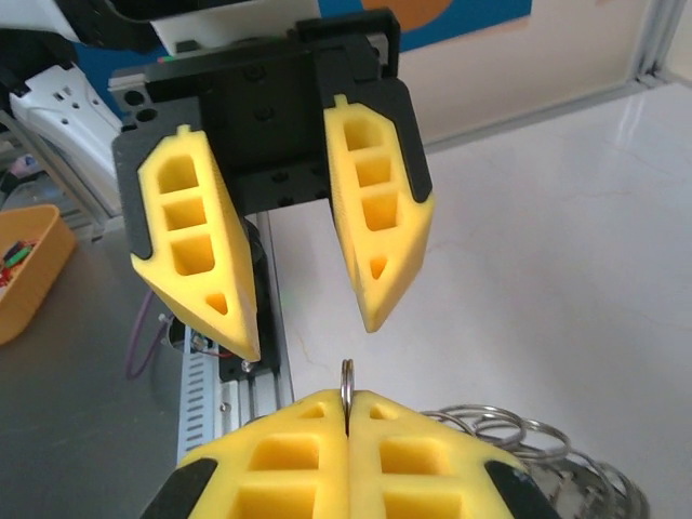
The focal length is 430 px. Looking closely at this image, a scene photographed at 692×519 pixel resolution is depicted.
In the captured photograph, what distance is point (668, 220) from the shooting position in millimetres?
513

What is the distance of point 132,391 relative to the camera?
497mm

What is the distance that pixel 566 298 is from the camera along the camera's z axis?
1.539 ft

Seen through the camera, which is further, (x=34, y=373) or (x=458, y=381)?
(x=34, y=373)

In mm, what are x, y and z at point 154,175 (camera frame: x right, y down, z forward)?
(-52, -23, 116)

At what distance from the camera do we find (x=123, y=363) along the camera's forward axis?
1.730 feet

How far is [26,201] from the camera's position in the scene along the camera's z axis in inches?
33.11

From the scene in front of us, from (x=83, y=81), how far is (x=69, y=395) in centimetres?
36.2

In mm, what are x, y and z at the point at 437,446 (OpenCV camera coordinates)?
(15, 31, 70)

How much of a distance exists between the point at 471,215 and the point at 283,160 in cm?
46.5

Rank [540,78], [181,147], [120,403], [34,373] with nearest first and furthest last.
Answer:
1. [181,147]
2. [120,403]
3. [34,373]
4. [540,78]

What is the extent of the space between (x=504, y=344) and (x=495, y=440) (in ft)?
0.336

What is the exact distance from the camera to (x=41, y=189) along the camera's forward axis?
2.829ft

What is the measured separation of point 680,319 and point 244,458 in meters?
0.511

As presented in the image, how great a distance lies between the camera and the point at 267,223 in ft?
2.149

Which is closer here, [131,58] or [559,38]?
[131,58]

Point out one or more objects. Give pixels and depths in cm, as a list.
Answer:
- orange tray (27,265): 59.9 cm

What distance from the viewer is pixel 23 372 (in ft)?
1.798
